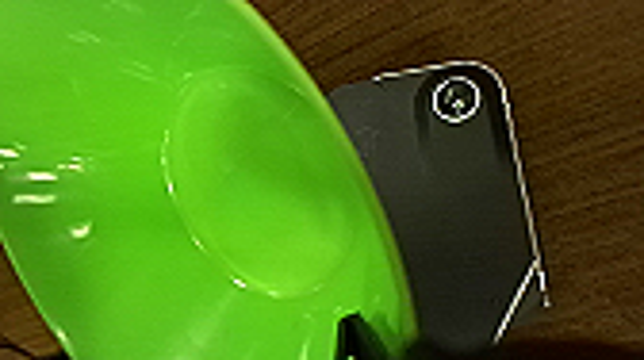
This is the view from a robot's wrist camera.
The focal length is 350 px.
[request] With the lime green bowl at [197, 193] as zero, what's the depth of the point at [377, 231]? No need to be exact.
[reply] -58 millimetres
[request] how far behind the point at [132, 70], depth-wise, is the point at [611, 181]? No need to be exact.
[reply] 390 millimetres
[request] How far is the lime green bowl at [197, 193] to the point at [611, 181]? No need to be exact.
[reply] 641 millimetres
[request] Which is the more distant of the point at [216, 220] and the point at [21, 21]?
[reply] the point at [216, 220]
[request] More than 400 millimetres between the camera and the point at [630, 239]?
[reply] yes
